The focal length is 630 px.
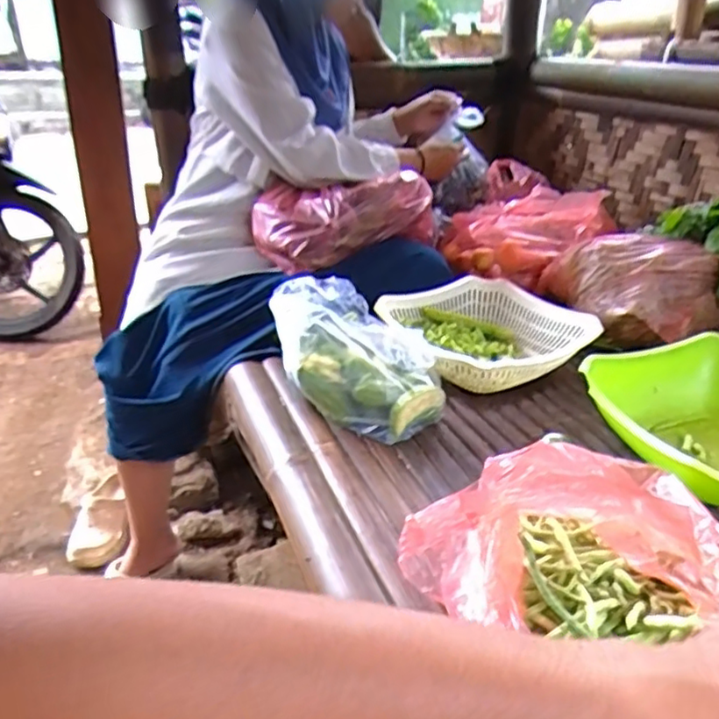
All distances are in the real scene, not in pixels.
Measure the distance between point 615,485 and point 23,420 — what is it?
68.59 inches

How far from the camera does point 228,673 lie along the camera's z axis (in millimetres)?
169

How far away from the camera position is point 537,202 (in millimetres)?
1266

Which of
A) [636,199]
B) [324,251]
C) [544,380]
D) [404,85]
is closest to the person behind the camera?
[544,380]

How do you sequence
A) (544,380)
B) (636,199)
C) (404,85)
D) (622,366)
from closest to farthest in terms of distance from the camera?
(622,366) → (544,380) → (636,199) → (404,85)

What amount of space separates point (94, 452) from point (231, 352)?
82.9cm

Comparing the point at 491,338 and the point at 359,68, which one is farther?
the point at 359,68

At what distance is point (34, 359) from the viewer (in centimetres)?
209.9

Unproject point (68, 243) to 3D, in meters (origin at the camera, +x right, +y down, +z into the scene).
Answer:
(-1.010, -0.404, 2.206)

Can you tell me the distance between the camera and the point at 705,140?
122.0 cm

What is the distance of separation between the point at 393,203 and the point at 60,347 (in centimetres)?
153.7

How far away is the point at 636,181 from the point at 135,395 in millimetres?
1111

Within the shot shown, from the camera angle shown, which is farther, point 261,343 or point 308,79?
point 308,79

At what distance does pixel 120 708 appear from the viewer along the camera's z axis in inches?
6.42

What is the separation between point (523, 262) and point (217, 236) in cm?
57.3

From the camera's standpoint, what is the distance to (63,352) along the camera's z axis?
2147 mm

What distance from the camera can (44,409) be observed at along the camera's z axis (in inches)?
74.84

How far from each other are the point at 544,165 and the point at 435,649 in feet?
5.357

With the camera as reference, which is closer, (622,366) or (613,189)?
(622,366)

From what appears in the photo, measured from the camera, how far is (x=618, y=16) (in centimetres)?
203.2

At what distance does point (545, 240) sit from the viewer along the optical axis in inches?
44.57

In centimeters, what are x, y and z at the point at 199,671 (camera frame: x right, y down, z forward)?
(-4.2, 8.2, 16.7)

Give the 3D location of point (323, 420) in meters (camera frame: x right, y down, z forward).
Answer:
(-0.048, 0.083, 0.863)
